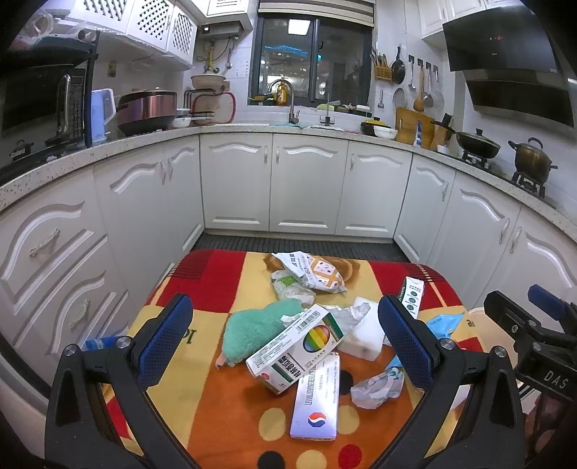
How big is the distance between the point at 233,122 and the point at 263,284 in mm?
1647

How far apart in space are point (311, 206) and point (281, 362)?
4.197 feet

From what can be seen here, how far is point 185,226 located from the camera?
1149 millimetres

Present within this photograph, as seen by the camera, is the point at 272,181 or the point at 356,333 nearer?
the point at 356,333

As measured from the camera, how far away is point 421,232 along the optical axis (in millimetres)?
1166

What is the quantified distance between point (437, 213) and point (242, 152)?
117.8 centimetres

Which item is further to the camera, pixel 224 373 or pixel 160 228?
pixel 160 228

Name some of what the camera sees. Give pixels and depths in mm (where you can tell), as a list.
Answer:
- white flat box (317,399): 185 mm
- dark floor mat (299,245)
- white foam block (362,337): 250 mm
- rainbow-print box (296,348): 204 mm
- snack bag (310,272)
- green cloth (258,327): 251 mm

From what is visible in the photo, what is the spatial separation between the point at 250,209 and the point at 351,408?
133.6 cm

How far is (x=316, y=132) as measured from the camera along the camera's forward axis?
46.07 inches

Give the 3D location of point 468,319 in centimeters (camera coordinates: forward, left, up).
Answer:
(29.0, -34.4, -15.6)

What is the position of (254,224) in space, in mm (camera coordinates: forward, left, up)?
(1477, 212, 80)

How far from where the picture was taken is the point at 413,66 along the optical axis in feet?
3.705

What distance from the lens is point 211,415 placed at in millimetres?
173

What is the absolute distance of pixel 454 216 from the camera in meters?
0.868

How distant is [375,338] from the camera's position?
0.248 m

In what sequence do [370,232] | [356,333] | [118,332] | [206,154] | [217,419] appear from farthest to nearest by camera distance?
[370,232] > [206,154] > [118,332] > [356,333] > [217,419]

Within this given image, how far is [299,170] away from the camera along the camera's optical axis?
130.5 cm
